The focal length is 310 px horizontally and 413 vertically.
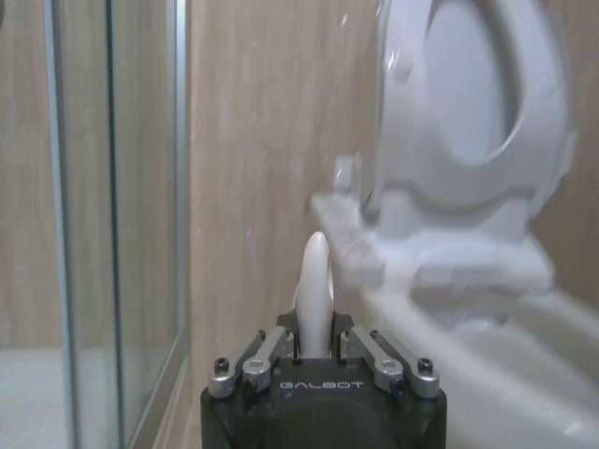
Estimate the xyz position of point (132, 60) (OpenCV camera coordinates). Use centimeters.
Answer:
(-28.9, -21.5, 52.3)

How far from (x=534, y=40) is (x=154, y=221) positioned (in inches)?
33.01

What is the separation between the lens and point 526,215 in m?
0.611

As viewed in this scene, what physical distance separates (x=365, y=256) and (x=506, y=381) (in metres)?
0.192

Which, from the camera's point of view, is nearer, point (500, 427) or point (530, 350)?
point (500, 427)

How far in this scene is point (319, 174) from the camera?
888mm

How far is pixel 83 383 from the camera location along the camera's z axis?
16.46 inches

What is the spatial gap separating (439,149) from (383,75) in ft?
0.476

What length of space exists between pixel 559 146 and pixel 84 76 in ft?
2.654

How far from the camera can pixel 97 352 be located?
0.440 metres

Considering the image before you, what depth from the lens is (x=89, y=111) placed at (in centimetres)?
41.5

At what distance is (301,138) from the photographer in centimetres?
87.3

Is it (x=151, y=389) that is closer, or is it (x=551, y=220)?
(x=151, y=389)

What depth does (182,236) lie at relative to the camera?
0.802 metres

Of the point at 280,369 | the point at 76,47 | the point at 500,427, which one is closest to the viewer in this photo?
the point at 280,369

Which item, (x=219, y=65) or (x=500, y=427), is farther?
(x=219, y=65)

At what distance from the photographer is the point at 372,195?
0.567 m

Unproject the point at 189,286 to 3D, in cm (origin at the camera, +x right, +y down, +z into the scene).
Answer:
(-31.0, 12.7, 84.9)

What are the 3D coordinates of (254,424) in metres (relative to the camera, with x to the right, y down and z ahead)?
(-0.018, 0.058, 0.117)

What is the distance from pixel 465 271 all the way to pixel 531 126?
0.789 feet

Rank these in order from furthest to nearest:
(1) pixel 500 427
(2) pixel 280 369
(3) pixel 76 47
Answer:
(3) pixel 76 47 > (1) pixel 500 427 > (2) pixel 280 369

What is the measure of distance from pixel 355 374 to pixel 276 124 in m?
0.777

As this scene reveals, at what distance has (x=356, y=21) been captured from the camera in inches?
34.15
